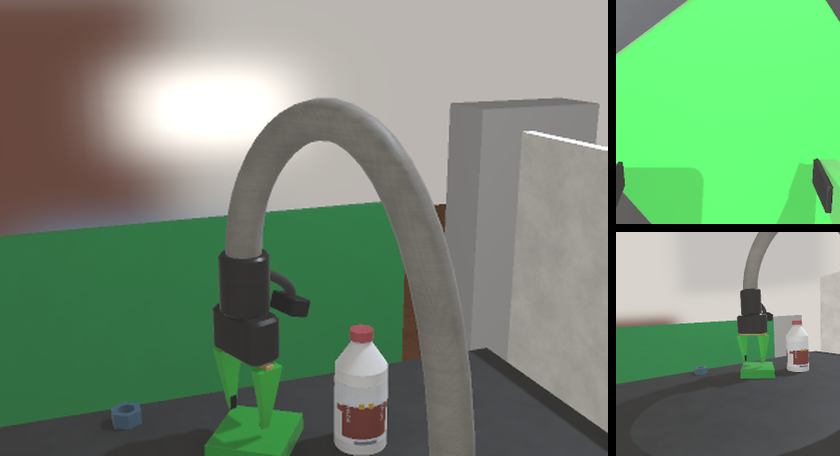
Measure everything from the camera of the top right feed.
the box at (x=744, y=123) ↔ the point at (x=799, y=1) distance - 4.6 cm.
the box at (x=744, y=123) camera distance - 15.2 cm.
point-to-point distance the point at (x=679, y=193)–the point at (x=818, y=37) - 7.7 cm.
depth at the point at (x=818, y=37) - 14.1 cm.
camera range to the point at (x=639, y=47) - 14.1 cm.
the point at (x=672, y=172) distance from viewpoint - 15.7 cm.
